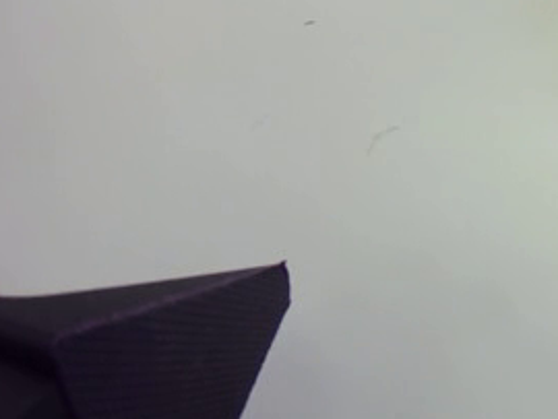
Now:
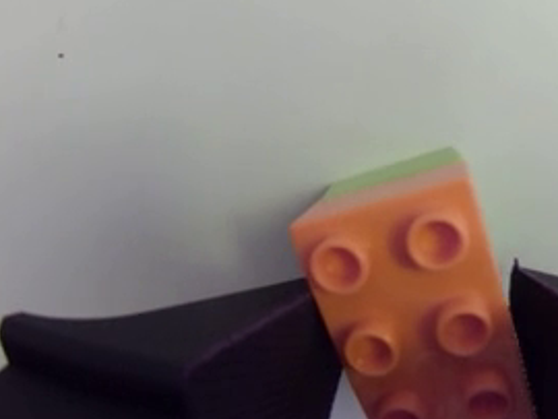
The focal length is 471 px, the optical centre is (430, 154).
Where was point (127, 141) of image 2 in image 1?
out of view
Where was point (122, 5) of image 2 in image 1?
out of view
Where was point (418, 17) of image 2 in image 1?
out of view
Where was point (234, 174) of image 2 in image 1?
out of view
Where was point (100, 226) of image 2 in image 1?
out of view
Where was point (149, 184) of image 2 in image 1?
out of view
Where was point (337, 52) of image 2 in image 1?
out of view
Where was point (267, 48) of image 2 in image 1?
out of view
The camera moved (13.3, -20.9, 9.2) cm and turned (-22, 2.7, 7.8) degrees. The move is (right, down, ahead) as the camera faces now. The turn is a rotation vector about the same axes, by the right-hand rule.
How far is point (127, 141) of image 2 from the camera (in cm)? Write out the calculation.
Same point in image 1: out of view, so can't triangulate
Estimated depth ≈ 10.9 cm
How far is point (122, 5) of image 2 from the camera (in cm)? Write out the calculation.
Same point in image 1: out of view, so can't triangulate
Estimated depth ≈ 10.3 cm
